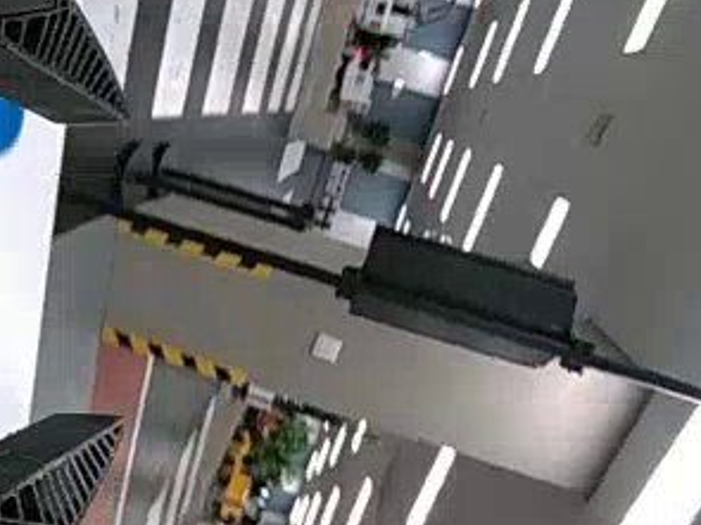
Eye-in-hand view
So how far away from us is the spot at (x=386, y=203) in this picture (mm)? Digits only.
13236
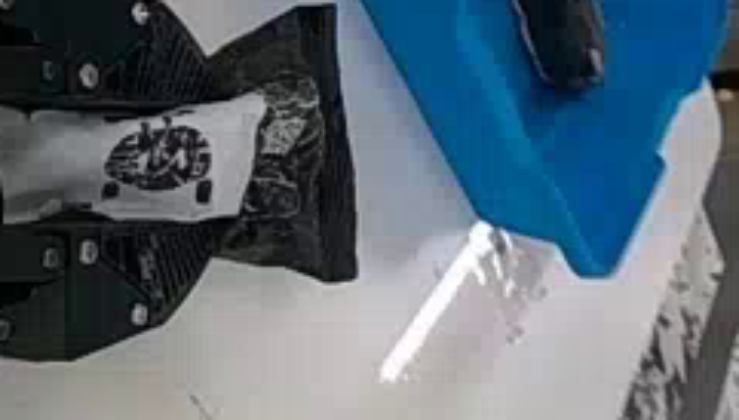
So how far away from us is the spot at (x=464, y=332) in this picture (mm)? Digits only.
369
